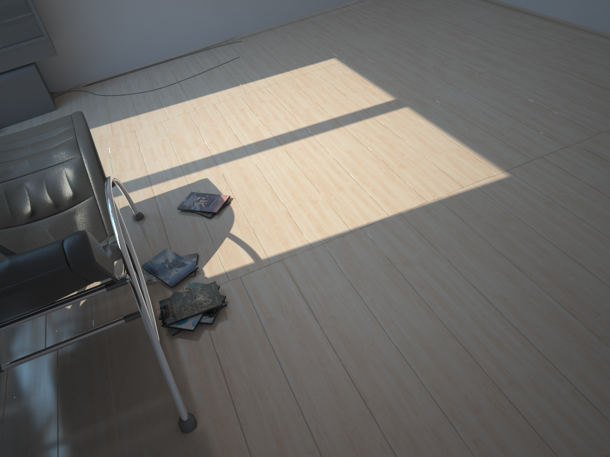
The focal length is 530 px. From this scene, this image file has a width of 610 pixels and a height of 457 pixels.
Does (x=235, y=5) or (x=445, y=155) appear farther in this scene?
(x=235, y=5)

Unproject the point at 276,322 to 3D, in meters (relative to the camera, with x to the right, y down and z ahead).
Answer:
(-0.14, 0.46, 2.59)

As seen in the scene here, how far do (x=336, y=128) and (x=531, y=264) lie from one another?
1.94 metres

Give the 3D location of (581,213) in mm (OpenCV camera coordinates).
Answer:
(1477, -78, 2820)

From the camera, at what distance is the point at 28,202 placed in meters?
2.80

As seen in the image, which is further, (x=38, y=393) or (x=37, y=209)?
(x=37, y=209)

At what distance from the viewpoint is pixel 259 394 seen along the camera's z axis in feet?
7.49

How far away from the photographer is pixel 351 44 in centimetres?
539

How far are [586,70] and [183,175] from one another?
318cm

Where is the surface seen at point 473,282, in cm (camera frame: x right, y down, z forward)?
(82, 27, 257)

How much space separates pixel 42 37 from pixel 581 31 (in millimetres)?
4983

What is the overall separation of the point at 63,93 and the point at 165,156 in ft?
7.92

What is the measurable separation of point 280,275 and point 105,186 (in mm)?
1004

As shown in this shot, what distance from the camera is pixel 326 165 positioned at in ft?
12.0

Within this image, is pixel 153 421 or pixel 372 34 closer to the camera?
pixel 153 421

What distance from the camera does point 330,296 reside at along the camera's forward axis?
8.77ft

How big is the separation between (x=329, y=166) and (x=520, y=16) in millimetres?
2994

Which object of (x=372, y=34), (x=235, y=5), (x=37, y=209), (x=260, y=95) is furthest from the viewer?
(x=235, y=5)

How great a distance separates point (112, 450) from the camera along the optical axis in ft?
7.21

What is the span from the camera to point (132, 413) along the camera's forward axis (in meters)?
2.32

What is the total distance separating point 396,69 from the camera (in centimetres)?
472

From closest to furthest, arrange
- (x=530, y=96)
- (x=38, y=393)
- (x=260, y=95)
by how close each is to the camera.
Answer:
1. (x=38, y=393)
2. (x=530, y=96)
3. (x=260, y=95)

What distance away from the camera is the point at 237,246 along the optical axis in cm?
312
